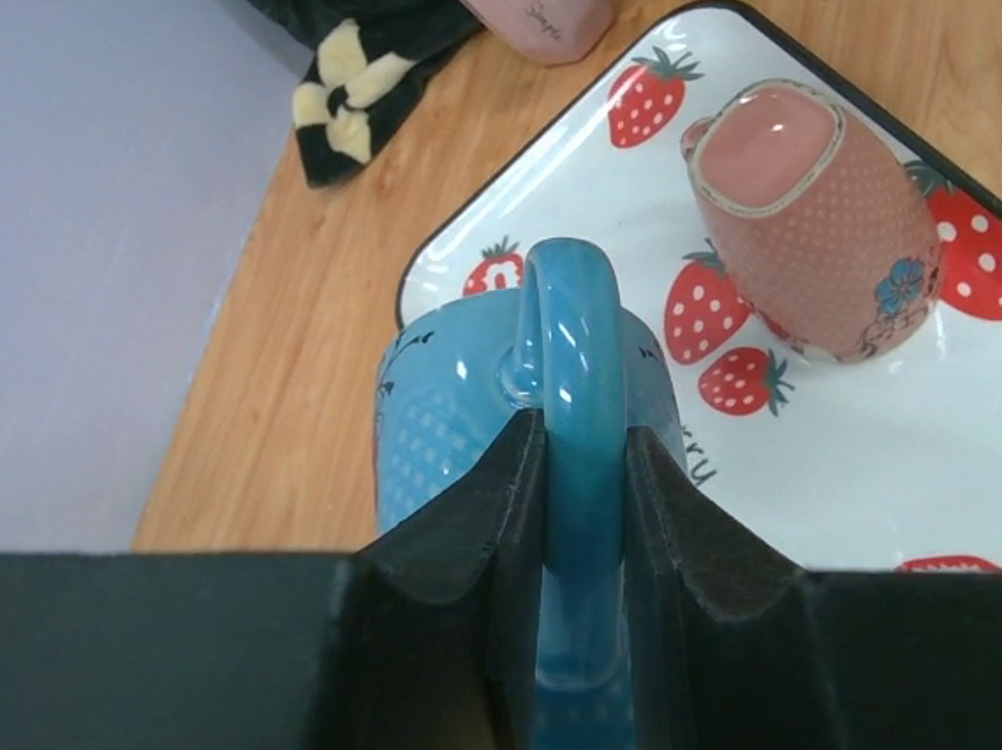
Someone ordered these by distance from the lens, farthest first: the blue mug located at (560, 349), then the pink mug located at (814, 210). Is that wrong or correct? Answer in JSON. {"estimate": "wrong"}
Treating the image as a 2D array with row 0 at the bottom, is the blue mug located at (560, 349) in a lower-numbered row than the pink mug located at (814, 210)? Answer in JSON. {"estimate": "yes"}
After rotating the image 360 degrees, is the blue mug located at (560, 349) on the right or left of the pink mug located at (814, 210)? Answer in JSON. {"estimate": "left"}
If things can only be pushed rightward in the camera's view, which of the blue mug located at (560, 349) or the pink mug located at (814, 210) should be pushed to widen the gap between them? Answer in JSON. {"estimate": "the pink mug"}
